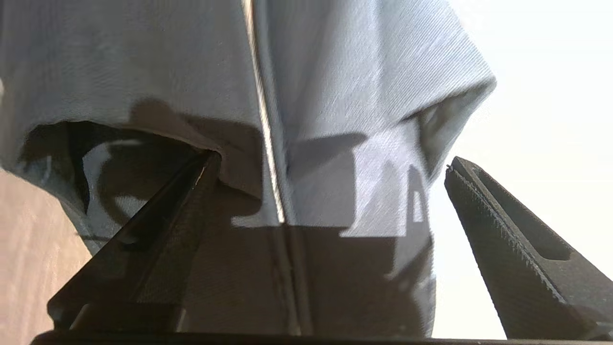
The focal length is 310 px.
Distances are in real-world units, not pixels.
The distance of the spot at (18, 222) from the spot at (72, 217) is about 3 cm.
The spot at (72, 217) sits 13 cm from the camera.
distance from the spot at (138, 194) to the spot at (352, 161) is roughly 9 cm
